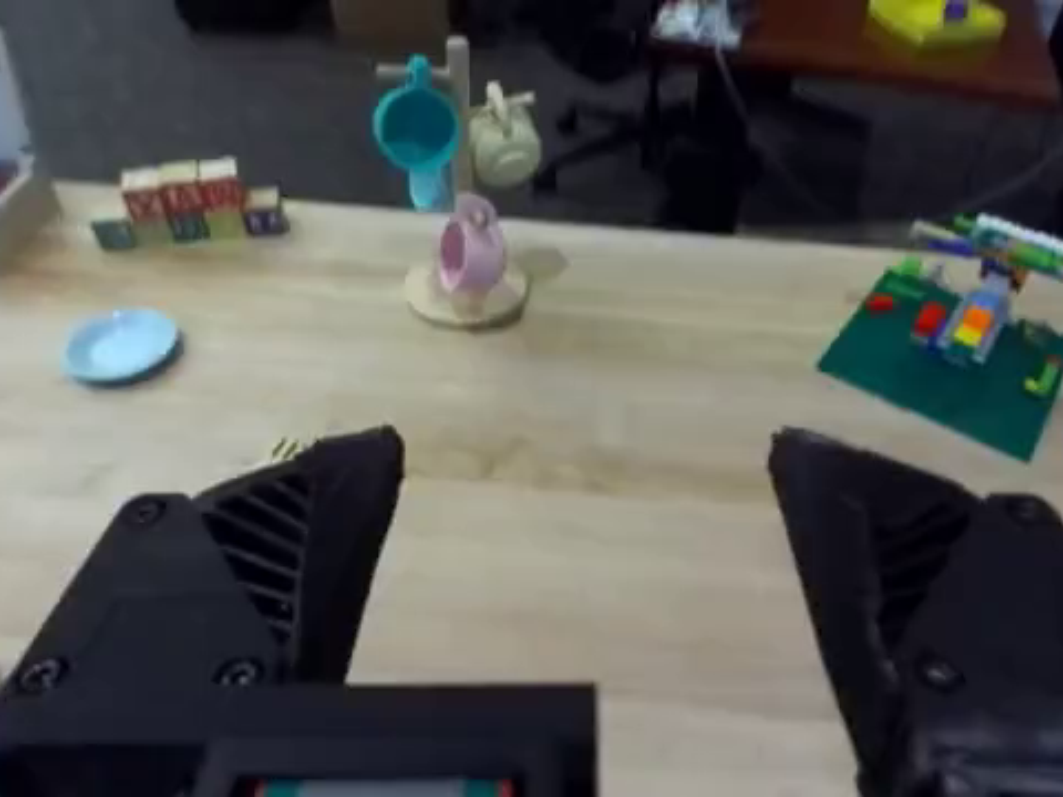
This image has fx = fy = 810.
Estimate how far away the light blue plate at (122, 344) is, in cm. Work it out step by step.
Real size ≈ 8.2 cm
Edge pixels: (67, 346), (178, 346)
Size in pixels = 178 − 67 = 111 px
Distance = focal length × real size ÷ size in pixels = 810 × 8.2 ÷ 111 = 59.8 cm
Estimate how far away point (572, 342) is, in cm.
63.4
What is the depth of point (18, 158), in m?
0.706
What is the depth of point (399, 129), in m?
0.547
